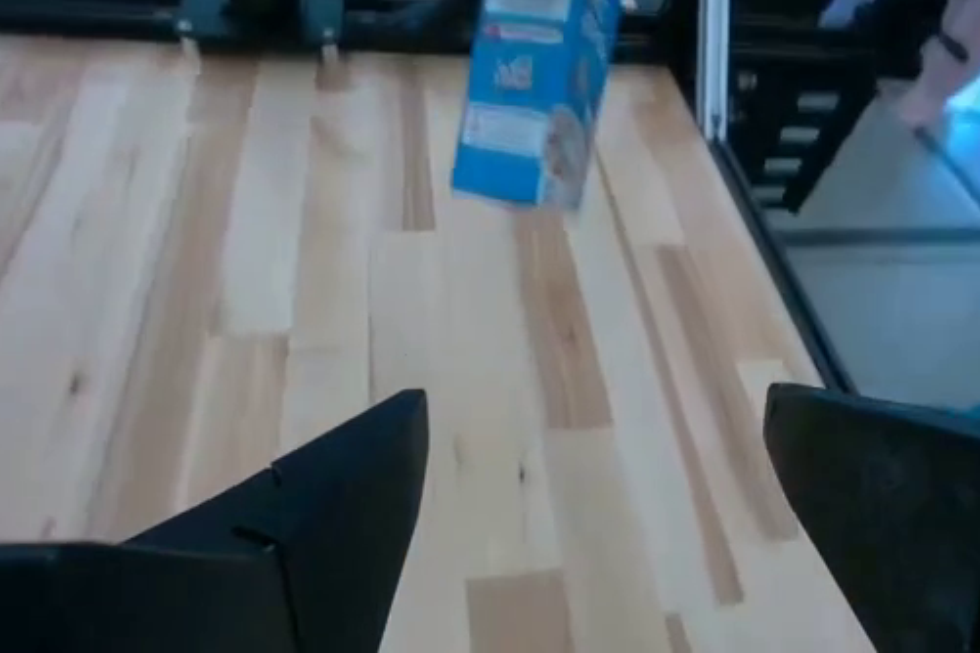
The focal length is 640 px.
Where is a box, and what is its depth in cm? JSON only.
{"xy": [546, 28], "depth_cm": 25.6}
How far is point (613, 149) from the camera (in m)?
0.524
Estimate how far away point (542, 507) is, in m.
0.323
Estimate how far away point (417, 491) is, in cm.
9.8
